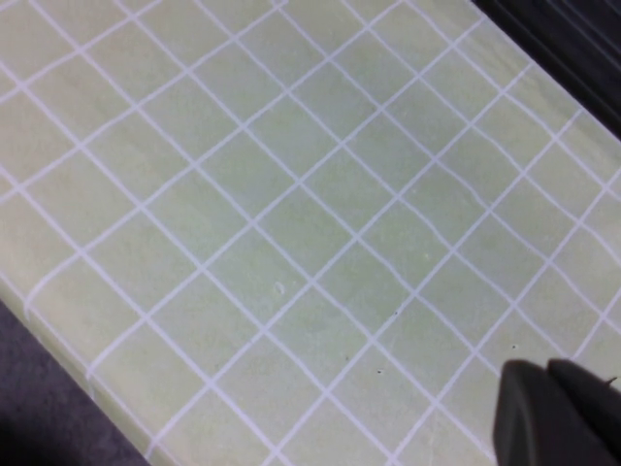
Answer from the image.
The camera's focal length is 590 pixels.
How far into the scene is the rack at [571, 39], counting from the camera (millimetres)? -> 405 mm
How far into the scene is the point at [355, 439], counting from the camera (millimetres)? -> 309 mm
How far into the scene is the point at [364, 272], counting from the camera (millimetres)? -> 340 mm
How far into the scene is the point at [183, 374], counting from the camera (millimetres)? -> 300 mm
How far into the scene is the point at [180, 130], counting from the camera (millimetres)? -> 342 mm
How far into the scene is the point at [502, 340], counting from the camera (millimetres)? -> 346 mm
